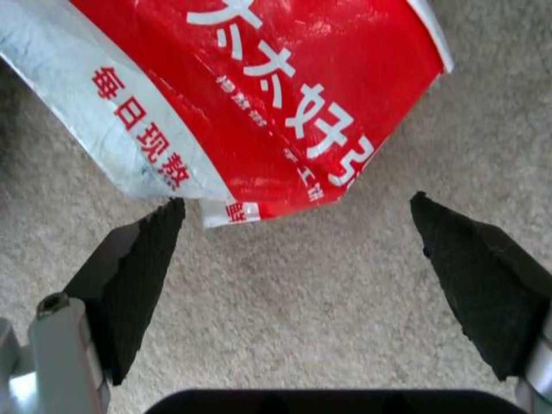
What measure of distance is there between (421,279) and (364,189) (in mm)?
47

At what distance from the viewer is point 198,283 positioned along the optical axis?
0.171 m

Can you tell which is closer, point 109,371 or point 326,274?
point 109,371

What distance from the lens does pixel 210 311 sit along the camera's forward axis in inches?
6.91

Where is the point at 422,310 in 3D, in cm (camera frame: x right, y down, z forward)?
(7.7, 4.1, 14.8)

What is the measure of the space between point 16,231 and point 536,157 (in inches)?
11.69

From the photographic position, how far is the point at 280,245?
0.507ft

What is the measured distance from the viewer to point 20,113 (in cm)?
16.0

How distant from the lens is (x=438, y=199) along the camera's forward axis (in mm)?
132

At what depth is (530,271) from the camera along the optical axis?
3.05 inches

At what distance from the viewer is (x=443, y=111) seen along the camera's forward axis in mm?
122

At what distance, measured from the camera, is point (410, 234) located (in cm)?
14.0

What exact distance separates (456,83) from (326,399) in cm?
11.7

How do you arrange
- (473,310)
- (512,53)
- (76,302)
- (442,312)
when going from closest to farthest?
(76,302) < (473,310) < (512,53) < (442,312)

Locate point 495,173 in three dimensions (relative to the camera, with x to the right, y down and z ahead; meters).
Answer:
(0.097, -0.011, 0.124)

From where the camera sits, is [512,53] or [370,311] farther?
[370,311]

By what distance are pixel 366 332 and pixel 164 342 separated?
0.436 feet

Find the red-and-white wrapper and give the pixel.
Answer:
(271, 87)
